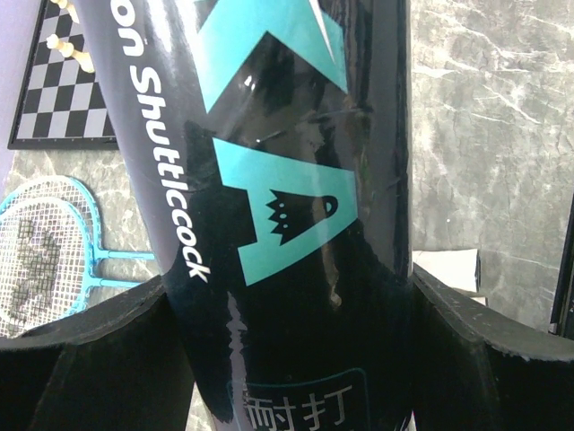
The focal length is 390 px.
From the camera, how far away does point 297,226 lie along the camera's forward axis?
0.236ft

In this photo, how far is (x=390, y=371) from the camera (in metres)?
0.095

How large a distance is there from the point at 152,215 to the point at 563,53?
12.95 inches

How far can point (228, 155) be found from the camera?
66 mm

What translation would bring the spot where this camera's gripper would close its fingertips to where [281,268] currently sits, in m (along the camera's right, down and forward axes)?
(-0.008, -0.008, -0.074)

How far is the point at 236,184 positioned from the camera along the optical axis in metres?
0.068

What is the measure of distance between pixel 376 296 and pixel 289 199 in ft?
0.104

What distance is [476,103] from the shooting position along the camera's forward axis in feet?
0.980

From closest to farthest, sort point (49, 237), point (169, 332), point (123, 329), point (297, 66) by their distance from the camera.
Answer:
point (297, 66) < point (123, 329) < point (169, 332) < point (49, 237)

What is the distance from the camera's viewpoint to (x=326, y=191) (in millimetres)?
71

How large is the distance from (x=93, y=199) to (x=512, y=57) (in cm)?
47.5

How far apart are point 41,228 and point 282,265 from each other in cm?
55.1

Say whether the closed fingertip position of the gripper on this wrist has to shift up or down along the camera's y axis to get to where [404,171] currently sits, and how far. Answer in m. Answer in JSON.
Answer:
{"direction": "up", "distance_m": 0.028}

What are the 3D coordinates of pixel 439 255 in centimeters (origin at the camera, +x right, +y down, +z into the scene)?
(11.3, 3.0, 27.7)

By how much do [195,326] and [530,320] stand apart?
0.855ft

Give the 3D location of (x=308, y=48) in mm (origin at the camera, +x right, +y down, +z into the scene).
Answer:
(4, -26, 61)

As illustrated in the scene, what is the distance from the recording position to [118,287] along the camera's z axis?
0.451 m

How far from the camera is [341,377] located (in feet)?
0.285

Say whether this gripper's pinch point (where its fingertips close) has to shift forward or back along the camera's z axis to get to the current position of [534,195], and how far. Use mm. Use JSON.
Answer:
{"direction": "forward", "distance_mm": 119}

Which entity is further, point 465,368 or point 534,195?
point 534,195

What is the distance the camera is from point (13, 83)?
0.591 m

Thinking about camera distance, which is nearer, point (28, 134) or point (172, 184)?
point (172, 184)

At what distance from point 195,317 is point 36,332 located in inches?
1.18

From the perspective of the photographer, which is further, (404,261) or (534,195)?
(534,195)

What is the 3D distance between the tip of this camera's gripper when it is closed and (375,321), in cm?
6.5

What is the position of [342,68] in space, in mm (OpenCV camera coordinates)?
(9, -24, 64)

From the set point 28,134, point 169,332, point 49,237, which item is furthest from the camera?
point 28,134
